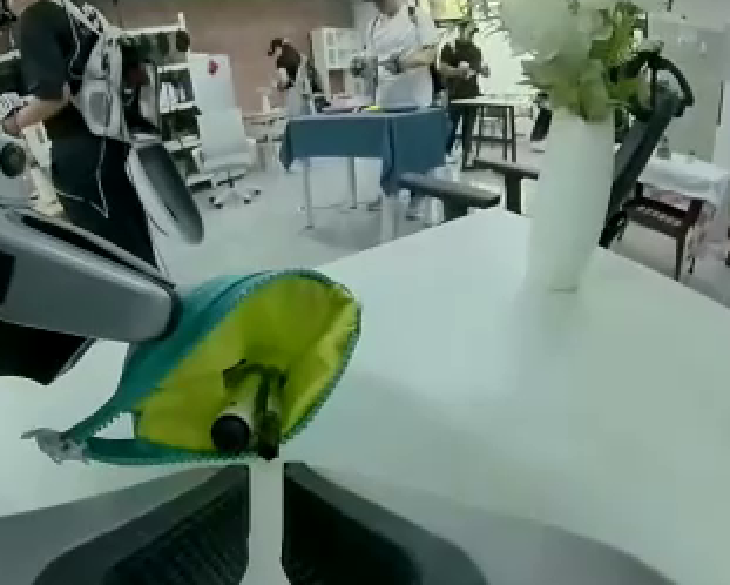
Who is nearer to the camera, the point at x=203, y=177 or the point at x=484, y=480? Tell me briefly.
It looks like the point at x=484, y=480 is nearer.
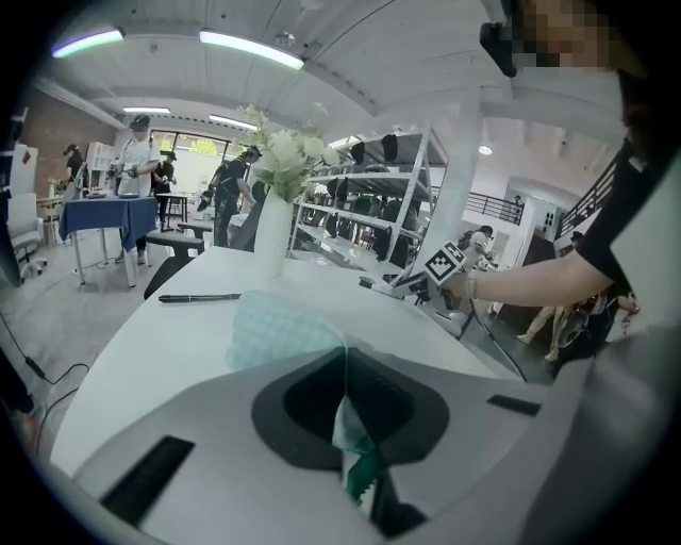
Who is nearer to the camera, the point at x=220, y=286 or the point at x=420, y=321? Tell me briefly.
It looks like the point at x=220, y=286 is nearer.
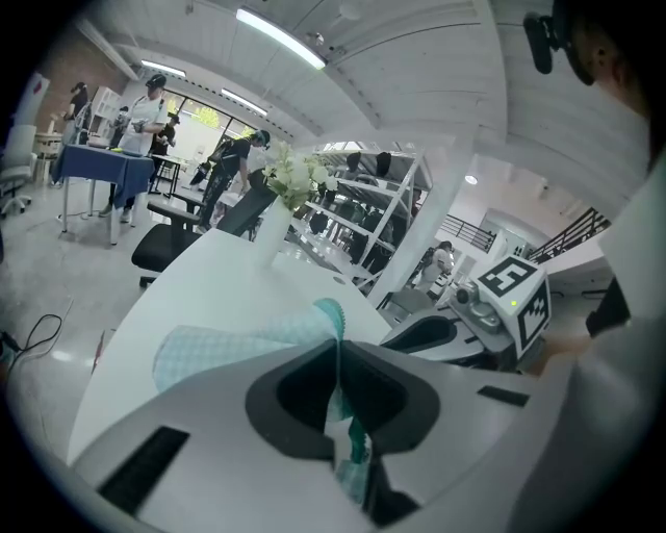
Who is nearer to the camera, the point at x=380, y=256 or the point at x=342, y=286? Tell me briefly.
It looks like the point at x=342, y=286 is nearer.
